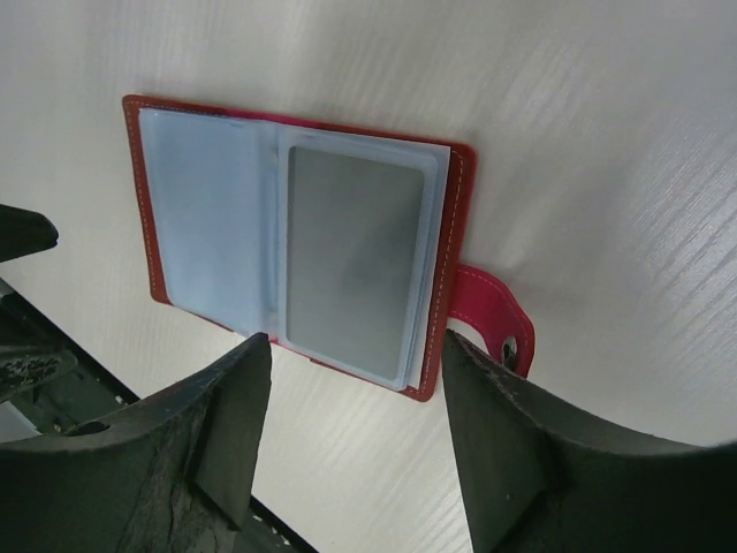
Is the surface at (260,407) further away from the camera than the surface at (286,490)? -> No.
Find the distance between the surface at (337,32) and the camera. Use millimetres. -> 150mm.
From this vantage point, how far off is the surface at (13,356) in millimetres? -> 312mm.
